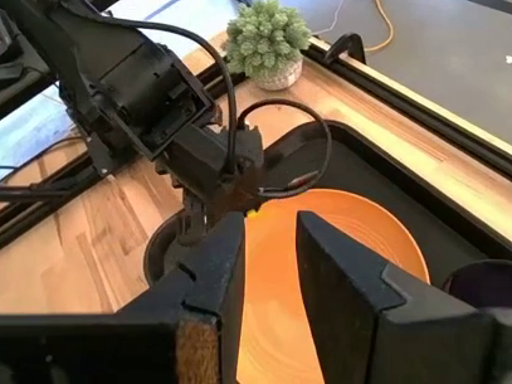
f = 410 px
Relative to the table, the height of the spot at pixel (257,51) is 95 mm.
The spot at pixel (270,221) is 19 mm above the table.
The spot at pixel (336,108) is 0 mm above the table.
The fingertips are 388 mm off the table.
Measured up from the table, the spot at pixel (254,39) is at 110 mm.
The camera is 483 mm above the table.
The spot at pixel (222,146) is 221 mm above the table.
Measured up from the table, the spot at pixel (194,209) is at 116 mm.
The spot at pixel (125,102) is 293 mm above the table.
